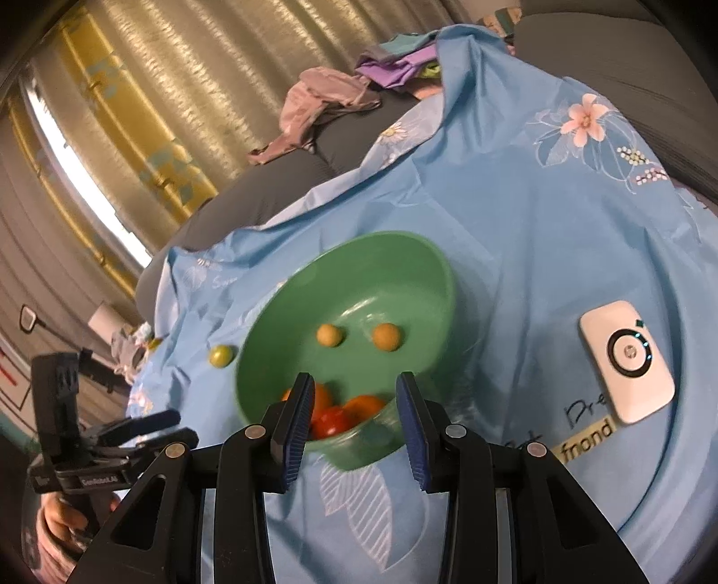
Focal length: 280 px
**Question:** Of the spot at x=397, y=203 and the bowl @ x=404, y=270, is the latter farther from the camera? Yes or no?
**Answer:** no

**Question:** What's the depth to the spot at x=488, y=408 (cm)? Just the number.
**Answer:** 17.4

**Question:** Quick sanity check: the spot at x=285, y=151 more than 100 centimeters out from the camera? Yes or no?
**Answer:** no

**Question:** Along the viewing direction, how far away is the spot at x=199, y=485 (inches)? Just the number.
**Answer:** 2.4

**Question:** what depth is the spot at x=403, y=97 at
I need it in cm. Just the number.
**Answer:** 51.6

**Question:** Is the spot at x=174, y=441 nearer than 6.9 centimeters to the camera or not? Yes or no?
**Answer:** no

